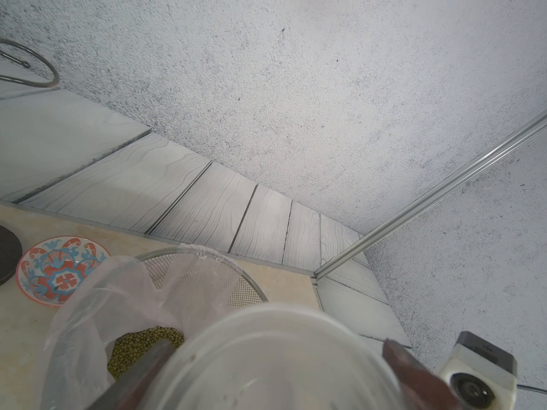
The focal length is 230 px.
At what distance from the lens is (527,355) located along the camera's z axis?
1.628ft

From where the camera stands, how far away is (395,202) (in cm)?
73.1

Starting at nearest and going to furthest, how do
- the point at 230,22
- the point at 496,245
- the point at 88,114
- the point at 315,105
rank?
the point at 230,22
the point at 88,114
the point at 315,105
the point at 496,245

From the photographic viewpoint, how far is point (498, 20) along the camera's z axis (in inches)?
16.31

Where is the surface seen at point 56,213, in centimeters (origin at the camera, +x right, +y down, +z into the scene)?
(-43.2, 1.7, 44.9)

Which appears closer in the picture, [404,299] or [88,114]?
[88,114]

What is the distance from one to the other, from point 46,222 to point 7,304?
14.6cm

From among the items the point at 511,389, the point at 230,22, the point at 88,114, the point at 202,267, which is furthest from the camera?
the point at 88,114

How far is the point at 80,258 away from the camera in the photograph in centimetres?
41.4

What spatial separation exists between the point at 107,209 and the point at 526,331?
964 millimetres

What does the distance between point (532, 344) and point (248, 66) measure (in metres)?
0.796

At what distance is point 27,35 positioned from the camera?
0.296 m

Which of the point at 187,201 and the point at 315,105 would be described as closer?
the point at 315,105

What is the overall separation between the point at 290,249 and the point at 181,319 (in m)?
0.465

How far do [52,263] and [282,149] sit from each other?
468 mm

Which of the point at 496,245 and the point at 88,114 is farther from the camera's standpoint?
the point at 496,245

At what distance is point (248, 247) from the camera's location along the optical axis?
28.08 inches

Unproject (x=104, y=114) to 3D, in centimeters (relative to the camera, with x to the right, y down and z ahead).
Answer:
(-27.6, -13.6, 37.7)

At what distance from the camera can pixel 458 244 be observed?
657mm

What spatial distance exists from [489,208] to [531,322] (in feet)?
0.882

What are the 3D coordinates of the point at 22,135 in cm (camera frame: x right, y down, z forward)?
(-38.8, -10.0, 35.5)

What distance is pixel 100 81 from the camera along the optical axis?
348 millimetres

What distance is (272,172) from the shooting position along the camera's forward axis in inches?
21.58
